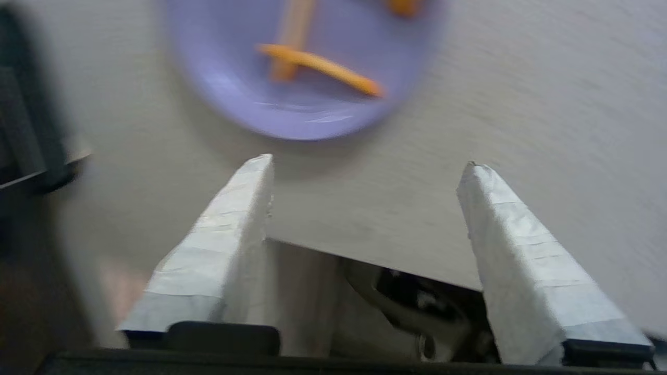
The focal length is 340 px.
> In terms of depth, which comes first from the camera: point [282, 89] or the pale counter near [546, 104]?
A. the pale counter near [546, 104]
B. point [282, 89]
A
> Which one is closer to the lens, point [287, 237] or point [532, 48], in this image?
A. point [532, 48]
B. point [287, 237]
A
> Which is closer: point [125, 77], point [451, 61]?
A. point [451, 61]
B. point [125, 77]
A
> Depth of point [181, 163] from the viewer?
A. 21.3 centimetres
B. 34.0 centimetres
B
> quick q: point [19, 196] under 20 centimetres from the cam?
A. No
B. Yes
A
